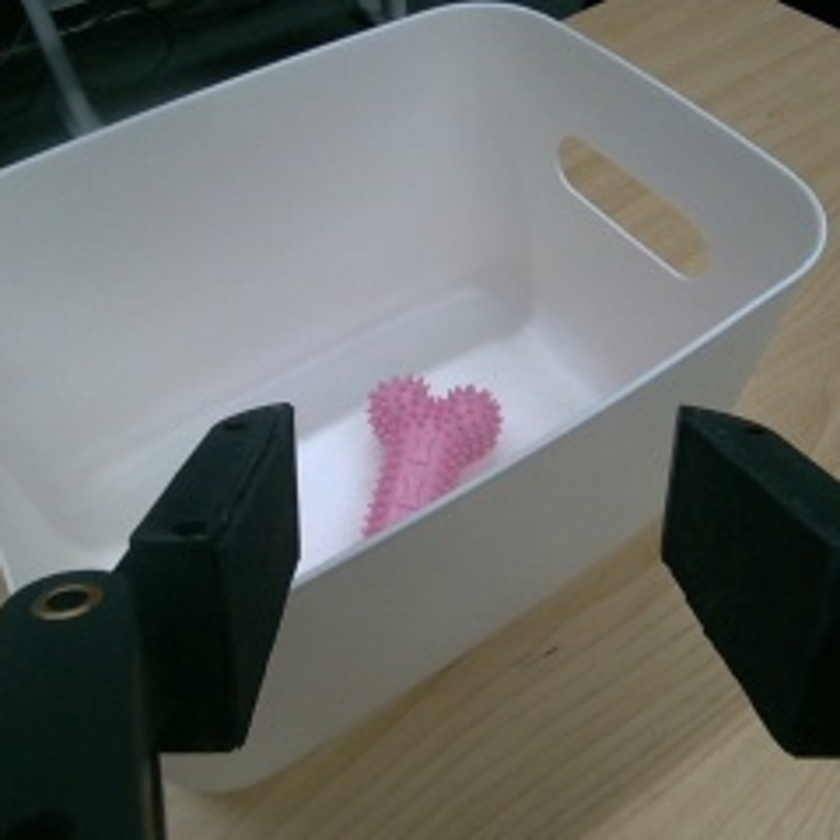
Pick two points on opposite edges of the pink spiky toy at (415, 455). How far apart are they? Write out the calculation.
True size ≈ 4.5 cm
Edges: (378, 454), (483, 457)
Size in pixels = sqrt((483 - 378)^2 + (457 - 454)^2) = 105 px
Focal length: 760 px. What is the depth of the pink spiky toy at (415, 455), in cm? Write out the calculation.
Distance from the camera = focal length * true size / size in pixels = 760 * 4.5 / 105 = 32.6 cm
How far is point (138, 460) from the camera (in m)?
0.345
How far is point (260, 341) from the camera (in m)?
0.358
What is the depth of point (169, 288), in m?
0.311
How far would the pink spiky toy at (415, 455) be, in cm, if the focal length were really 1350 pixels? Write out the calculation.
Distance from the camera = focal length * true size / size in pixels = 1350 * 4.5 / 105 = 57.9 cm
